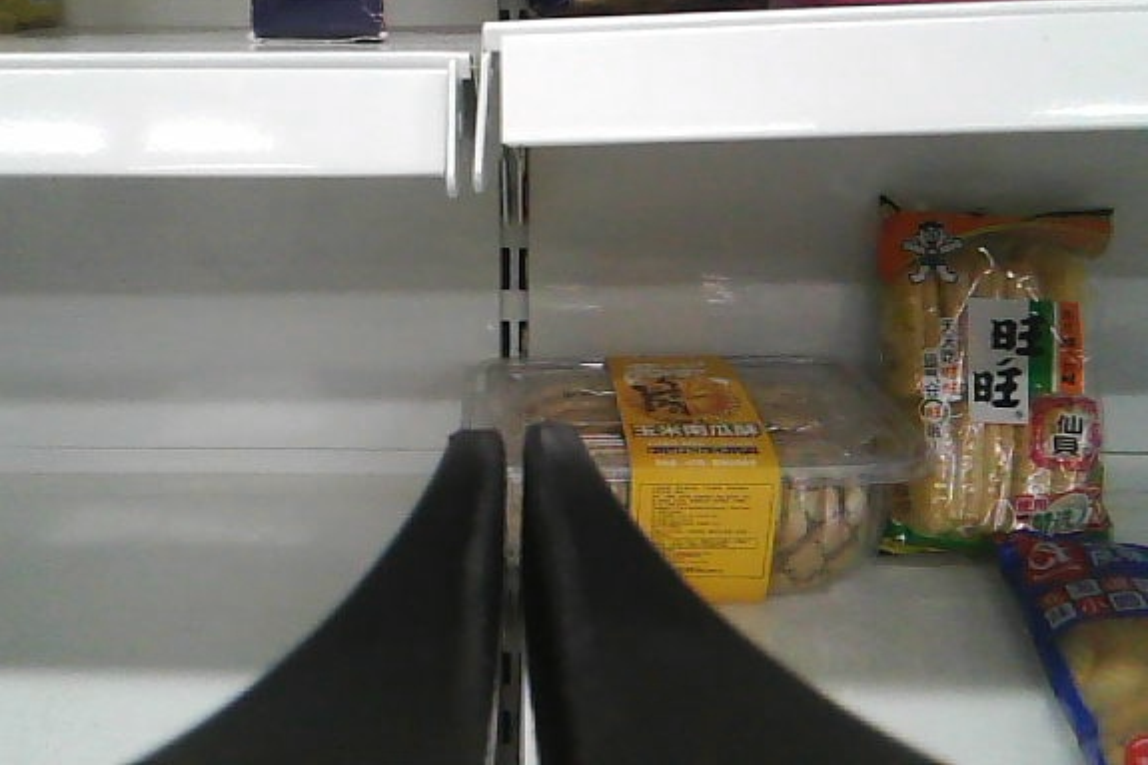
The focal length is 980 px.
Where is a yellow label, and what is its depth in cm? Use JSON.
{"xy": [701, 450], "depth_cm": 49.7}
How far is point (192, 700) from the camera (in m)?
0.47
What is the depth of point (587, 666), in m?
0.07
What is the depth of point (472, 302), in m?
0.64
